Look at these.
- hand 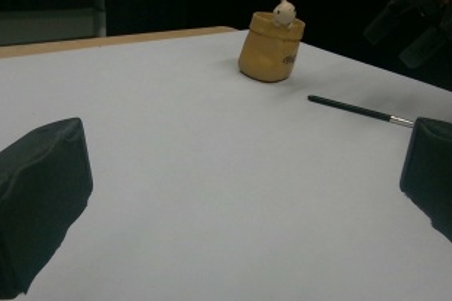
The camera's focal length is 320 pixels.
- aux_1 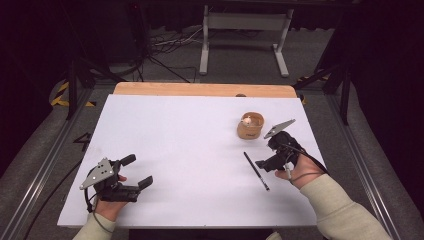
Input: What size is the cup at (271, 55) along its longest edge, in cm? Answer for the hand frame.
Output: 10.2 centimeters.
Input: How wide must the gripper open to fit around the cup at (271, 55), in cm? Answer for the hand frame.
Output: 7.1 centimeters.
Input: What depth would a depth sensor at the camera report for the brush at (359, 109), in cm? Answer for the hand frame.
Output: 39.6 centimeters.
